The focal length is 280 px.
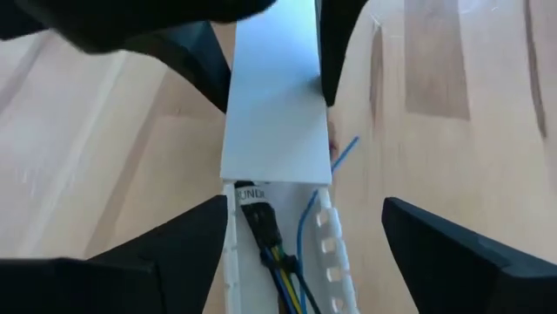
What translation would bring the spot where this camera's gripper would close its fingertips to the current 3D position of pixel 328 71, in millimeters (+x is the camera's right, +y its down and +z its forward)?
(13, -62, 27)

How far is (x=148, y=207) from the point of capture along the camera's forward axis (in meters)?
0.182

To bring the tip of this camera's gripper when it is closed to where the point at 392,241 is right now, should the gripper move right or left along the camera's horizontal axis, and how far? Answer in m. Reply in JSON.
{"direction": "right", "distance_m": 0.029}

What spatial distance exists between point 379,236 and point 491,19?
0.204 metres

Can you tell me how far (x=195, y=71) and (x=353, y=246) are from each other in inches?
5.20

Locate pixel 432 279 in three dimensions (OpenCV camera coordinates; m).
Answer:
(0.042, 0.033, 0.076)

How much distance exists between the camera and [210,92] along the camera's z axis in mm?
145

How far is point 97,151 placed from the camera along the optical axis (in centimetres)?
19.8

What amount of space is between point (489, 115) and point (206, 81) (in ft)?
0.637

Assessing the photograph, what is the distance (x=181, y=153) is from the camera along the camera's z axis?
0.196 metres

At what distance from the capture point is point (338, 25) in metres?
0.112

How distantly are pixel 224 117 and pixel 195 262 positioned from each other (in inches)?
5.60

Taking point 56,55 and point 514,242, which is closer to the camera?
point 514,242

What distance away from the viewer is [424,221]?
80 mm

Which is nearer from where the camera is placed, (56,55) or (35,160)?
(35,160)

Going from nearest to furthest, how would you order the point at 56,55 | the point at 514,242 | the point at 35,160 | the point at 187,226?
the point at 187,226
the point at 514,242
the point at 35,160
the point at 56,55

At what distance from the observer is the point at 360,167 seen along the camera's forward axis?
0.189m

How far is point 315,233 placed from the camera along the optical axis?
165mm

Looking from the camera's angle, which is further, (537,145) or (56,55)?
(56,55)

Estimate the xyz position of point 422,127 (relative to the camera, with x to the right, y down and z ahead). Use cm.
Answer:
(9.9, -2.3, 19.7)

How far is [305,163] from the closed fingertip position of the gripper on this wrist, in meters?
0.025

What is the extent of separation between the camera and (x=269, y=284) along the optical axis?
15.6 centimetres

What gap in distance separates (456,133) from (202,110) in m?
0.181

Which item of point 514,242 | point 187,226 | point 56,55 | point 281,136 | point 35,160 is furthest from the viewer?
point 56,55

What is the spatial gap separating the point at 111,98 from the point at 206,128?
0.081 m

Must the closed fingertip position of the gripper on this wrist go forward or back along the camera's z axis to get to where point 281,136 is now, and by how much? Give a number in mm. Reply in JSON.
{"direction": "forward", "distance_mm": 22}

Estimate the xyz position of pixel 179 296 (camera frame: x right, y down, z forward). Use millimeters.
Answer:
(-24, 33, 68)
